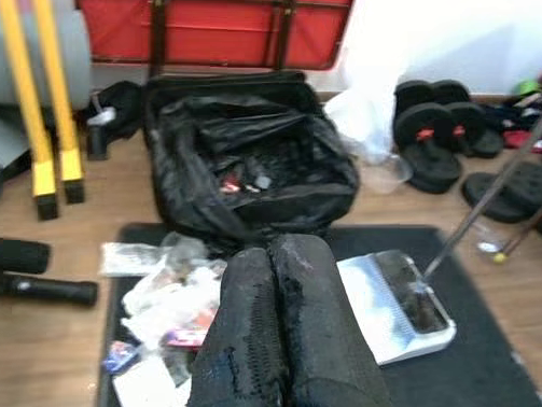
(1) What's the depth to the surface at [198, 320]?
Solution: about 883 mm
(2) Taking depth into account, what's the distance between the surface at [198, 320] and the surface at [43, 53]?
Solution: about 729 mm
(3) For this image, is the camera closer to the surface at [328, 10] or not, when compared with the surface at [37, 393]?
Solution: no
(4) Between the surface at [88, 317] and the surface at [501, 269], which is further from where the shot was taken?
Solution: the surface at [501, 269]
(5) Depth reading at the surface at [43, 53]?
Solution: about 1008 mm
(6) From this vantage point, how far off is the surface at [71, 240]?
Solution: about 1064 mm
(7) Give me the direct distance from the surface at [501, 269] to the surface at [88, 317].
Solution: about 1085 mm
